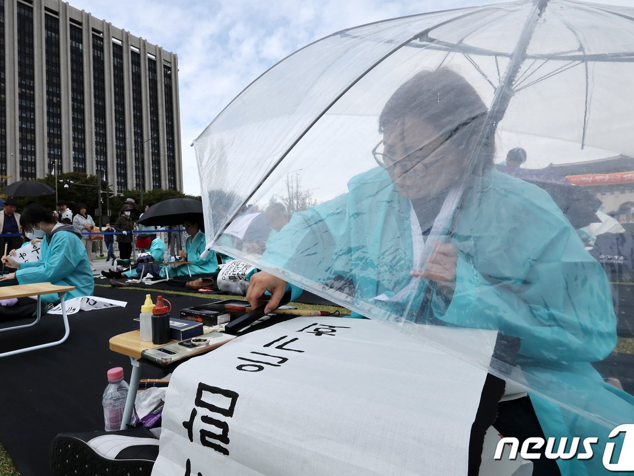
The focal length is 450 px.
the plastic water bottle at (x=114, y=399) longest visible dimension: 0.2 meters
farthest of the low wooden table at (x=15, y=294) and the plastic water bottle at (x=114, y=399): The low wooden table
